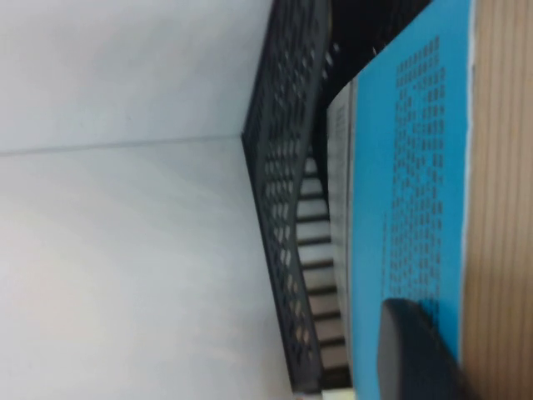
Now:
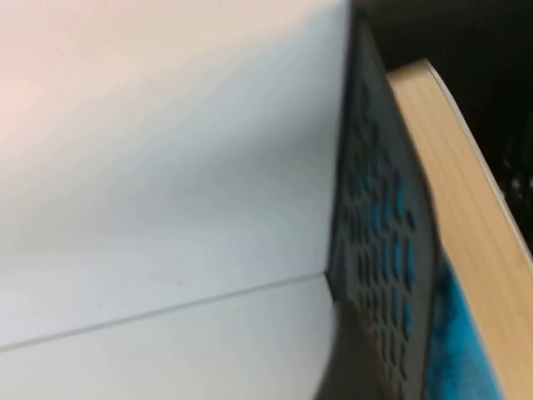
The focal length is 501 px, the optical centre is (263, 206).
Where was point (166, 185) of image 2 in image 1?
[148, 23]
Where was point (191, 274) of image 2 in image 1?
[141, 119]
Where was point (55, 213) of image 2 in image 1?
[61, 28]
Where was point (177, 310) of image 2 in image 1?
[120, 155]
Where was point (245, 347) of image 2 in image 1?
[174, 188]
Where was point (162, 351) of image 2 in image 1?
[106, 183]
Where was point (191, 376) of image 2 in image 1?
[129, 203]
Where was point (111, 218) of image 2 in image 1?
[99, 44]
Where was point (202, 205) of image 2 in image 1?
[168, 50]
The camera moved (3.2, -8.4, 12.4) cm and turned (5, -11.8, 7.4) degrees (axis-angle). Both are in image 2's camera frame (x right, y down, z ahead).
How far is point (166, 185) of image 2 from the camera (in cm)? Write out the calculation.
In image 1: (148, 23)
Lens distortion: small
With the camera's turn undone = (148, 23) rotated by (-5, 11.8, -7.4) degrees = (236, 84)
Shift in y = 84 − 185 = -101 px
Pixels from centre = 84 − 206 = -122 px
Depth = (focal length × move down − pixels from centre × move ahead) / shift = (501 × (-8.4) − (-122) × 12.4) / (-101) = (-4208.4 − (-1512.8)) / (-101) = -2695.6 / (-101) = 26.7 cm
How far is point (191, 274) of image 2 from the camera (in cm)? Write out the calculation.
In image 1: (141, 119)
Lens distortion: small
With the camera's turn undone = (141, 119) rotated by (-5, 11.8, -7.4) degrees = (240, 175)
Shift in y = 175 − 274 = -99 px
Pixels from centre = 175 − 206 = -31 px
Depth = (focal length × move down − pixels from centre × move ahead) / shift = (501 × (-8.4) − (-31) × 12.4) / (-99) = (-4208.4 − (-384.4)) / (-99) = -3824 / (-99) = 38.6 cm
